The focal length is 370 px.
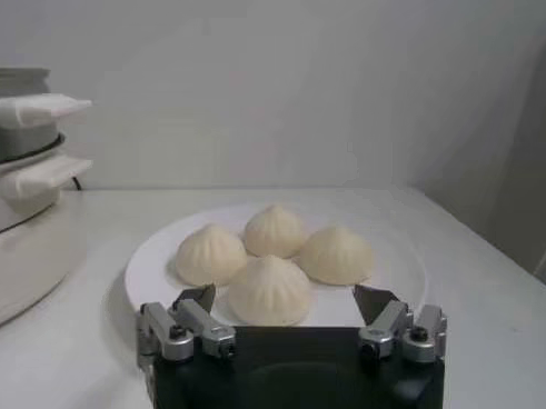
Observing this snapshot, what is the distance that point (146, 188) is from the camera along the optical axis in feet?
2.242

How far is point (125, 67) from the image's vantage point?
0.606 meters

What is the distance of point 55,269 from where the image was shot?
36.0cm

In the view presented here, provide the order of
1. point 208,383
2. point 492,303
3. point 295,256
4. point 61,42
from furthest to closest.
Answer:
point 61,42 → point 295,256 → point 492,303 → point 208,383

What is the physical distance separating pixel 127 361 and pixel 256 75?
1.587 feet

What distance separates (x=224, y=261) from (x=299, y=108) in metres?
0.365

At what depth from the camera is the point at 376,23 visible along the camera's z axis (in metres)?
0.593

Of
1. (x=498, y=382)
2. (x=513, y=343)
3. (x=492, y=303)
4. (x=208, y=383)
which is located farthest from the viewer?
(x=492, y=303)

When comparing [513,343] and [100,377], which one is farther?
[513,343]

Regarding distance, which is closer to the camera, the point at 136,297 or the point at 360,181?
the point at 136,297

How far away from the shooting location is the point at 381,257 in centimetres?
41.4

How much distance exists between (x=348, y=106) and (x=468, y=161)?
0.842ft

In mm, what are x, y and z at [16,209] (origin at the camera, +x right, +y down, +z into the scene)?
(-217, 4, 303)

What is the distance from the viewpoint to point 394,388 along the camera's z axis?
0.127 meters

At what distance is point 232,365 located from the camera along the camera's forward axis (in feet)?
0.451

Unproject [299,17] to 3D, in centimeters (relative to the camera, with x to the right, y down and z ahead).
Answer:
(4.3, -30.2, 58.6)

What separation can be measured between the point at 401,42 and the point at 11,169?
580 millimetres

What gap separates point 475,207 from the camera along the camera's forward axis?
721 millimetres

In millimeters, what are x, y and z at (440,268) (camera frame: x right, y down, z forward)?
(196, 75, 425)

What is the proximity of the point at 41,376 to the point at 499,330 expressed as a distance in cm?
39.0

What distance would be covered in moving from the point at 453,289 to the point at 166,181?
508 mm

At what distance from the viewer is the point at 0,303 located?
0.995ft
